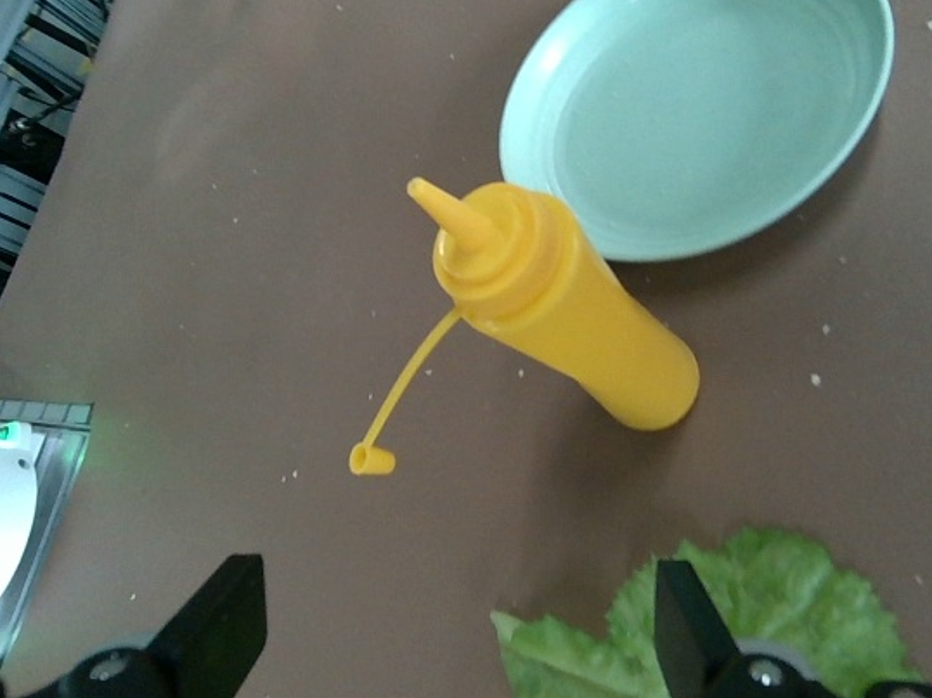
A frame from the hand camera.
Estimate the distance between the fingertips and the yellow squeeze bottle at (518, 267). (Unit: cm)
approx. 8.1cm
In the gripper frame, how far must I translate up or down so I'm aligned with the leaf at (584, 690)? (Unit: cm)
9.7cm down
Which direction, left or right, aligns the end effector with the leaf at (584, 690)?
right
Along the line the hand is pointing, how far ahead of the fingertips does the leaf at (584, 690) lie? (Unit: cm)
approx. 9.4cm
